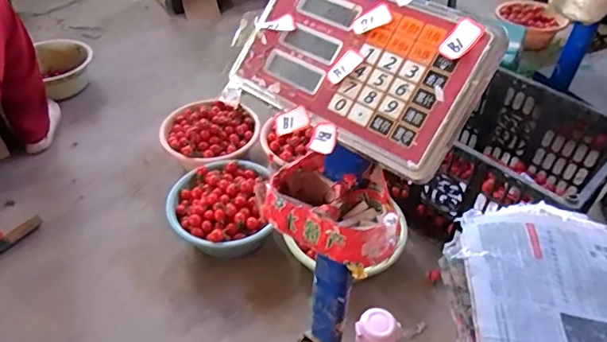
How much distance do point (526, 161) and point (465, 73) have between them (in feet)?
2.931

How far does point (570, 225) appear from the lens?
0.708 metres

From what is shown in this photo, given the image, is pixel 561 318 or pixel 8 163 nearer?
pixel 561 318

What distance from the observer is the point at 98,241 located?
3.498 ft

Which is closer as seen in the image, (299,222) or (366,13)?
(366,13)

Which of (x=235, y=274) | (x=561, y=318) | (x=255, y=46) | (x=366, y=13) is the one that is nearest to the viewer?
(x=366, y=13)

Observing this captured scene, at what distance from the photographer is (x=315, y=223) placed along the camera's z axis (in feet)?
1.599

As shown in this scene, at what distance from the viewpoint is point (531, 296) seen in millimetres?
607

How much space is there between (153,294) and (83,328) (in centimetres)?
14.4

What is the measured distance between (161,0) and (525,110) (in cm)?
149.4

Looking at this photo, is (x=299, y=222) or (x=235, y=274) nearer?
(x=299, y=222)

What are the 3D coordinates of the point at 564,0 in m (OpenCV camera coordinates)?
(0.628, -0.410, 1.127)

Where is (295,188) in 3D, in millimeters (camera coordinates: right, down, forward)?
(-9, 21, 567)

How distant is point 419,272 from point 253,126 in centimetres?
55.9

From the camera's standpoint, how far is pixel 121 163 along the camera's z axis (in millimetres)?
1289

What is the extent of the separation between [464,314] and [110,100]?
1.229 meters

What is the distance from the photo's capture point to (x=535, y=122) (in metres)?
1.123

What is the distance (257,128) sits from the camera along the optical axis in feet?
4.055

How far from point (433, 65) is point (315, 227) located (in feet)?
0.650

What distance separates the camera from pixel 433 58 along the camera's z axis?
1.341 ft

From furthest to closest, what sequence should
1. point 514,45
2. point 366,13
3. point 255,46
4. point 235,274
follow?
point 514,45, point 235,274, point 255,46, point 366,13

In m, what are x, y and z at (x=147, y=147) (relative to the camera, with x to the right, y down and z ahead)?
(-0.437, -0.066, 1.312)

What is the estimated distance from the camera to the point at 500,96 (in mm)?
1161
